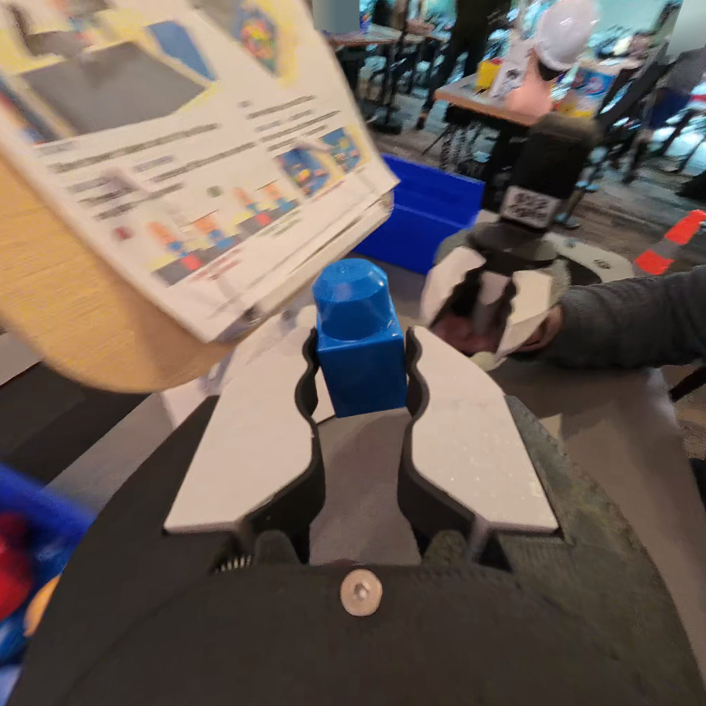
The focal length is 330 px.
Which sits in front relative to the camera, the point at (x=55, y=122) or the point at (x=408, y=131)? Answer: point at (x=55, y=122)
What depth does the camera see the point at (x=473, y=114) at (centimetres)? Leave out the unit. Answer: 160.3
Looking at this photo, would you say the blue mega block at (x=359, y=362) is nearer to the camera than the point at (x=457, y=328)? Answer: Yes.
